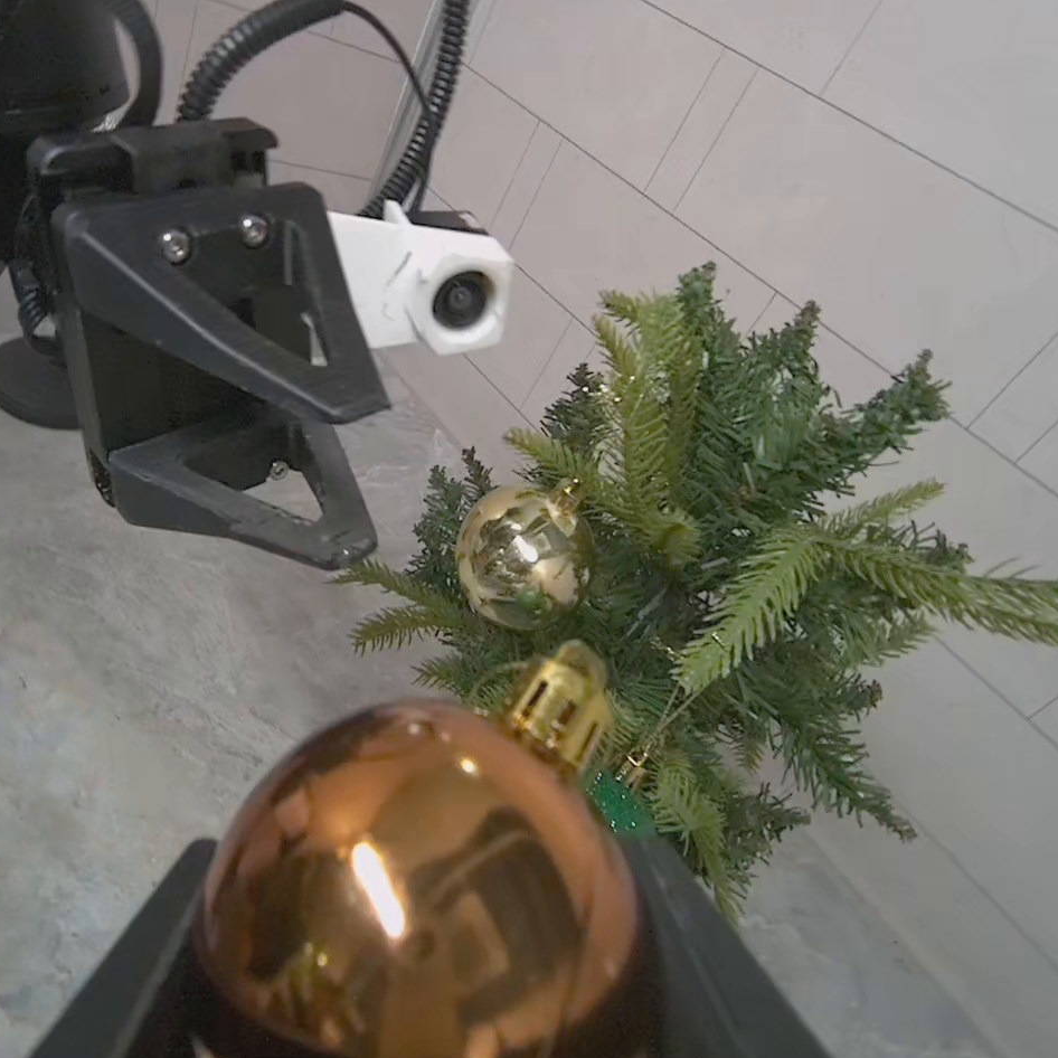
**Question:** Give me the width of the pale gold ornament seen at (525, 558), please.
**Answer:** About 0.049m.

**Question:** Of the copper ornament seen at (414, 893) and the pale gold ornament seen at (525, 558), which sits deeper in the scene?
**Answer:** The pale gold ornament is farther.

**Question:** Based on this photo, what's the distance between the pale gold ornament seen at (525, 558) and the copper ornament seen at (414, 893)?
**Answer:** They're about 0.229m apart.

